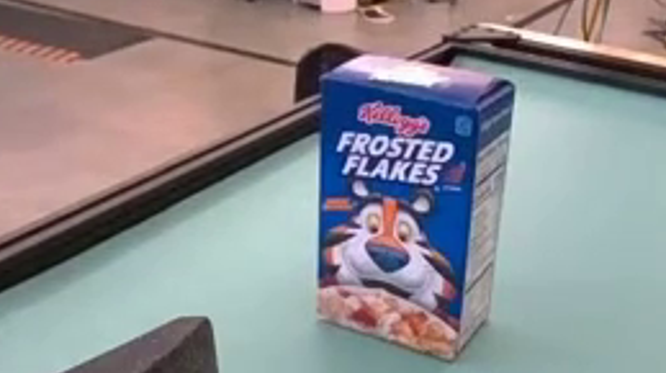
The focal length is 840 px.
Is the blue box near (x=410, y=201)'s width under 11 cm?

Yes

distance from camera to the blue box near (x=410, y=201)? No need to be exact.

About 36 cm

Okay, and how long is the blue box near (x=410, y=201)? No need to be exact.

About 13 cm

